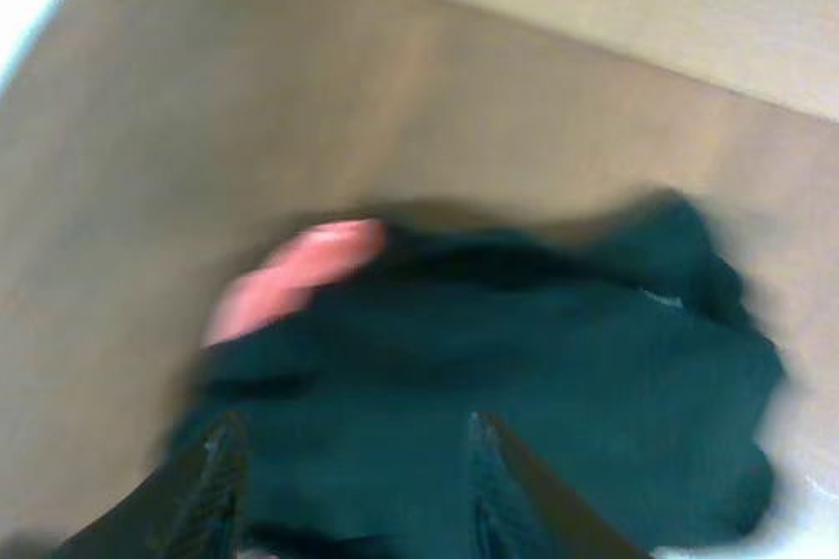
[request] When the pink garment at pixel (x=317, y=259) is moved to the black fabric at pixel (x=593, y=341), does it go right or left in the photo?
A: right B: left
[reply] A
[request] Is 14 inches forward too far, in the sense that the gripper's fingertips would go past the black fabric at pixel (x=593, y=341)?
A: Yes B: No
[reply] A
